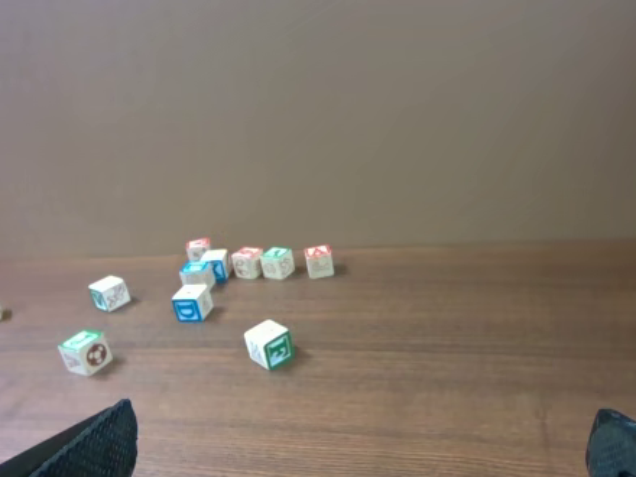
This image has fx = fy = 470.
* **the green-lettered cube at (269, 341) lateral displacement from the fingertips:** 0.084 metres left
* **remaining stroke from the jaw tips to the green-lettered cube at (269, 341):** 0.272 metres
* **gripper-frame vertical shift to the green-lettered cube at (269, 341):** 0.166 metres down
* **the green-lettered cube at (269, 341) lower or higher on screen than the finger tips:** higher
